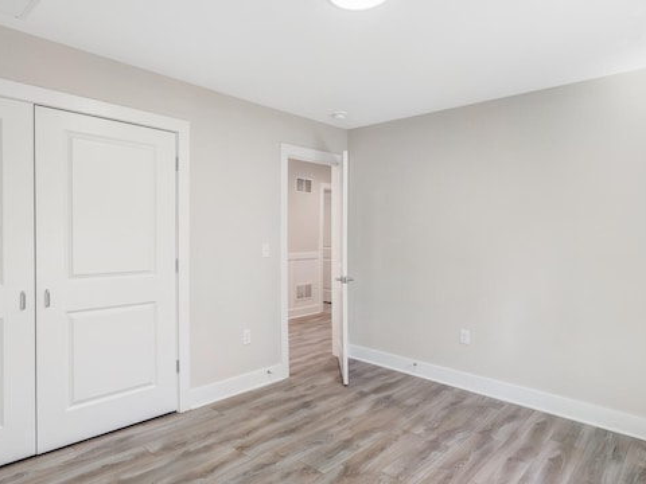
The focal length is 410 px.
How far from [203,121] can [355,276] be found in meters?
2.25

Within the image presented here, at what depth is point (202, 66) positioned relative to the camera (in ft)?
8.63

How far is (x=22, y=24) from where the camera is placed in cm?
202

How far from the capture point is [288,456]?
2.41 metres

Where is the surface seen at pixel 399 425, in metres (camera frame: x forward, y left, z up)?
(2.89, -0.52, -1.28)

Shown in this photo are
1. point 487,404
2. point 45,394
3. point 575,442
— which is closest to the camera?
point 45,394

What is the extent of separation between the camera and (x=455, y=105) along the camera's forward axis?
3.59 metres

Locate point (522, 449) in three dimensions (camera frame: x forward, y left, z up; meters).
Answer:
(2.65, -1.22, -1.29)

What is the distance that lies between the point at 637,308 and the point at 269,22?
2957 millimetres

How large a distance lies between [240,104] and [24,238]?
1891 mm

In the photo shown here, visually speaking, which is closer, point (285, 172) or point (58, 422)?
point (58, 422)

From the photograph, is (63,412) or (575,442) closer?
(63,412)

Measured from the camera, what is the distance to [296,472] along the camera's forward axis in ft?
7.38

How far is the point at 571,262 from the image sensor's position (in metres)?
3.15

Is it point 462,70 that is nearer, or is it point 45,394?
point 45,394

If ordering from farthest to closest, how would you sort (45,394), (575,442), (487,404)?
(487,404)
(575,442)
(45,394)

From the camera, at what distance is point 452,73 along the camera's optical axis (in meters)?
2.86

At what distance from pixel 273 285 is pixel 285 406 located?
3.37ft

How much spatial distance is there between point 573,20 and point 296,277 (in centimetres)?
493

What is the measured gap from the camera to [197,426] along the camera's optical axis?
2.68 m

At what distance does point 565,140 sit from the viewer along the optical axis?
315cm

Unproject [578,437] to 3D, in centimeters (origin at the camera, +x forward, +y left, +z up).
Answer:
(285, -166, -129)

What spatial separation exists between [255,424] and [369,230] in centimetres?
222
